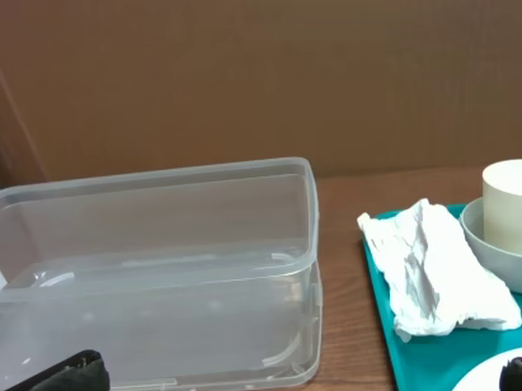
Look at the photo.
> When adding a border on one side to centre the white tissue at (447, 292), which side gets the border, left or right? Return JSON.
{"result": "right"}
> If the gripper moves left in the camera's view, relative to the white tissue is it heading toward it or away from it? Return JSON.
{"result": "away from it"}
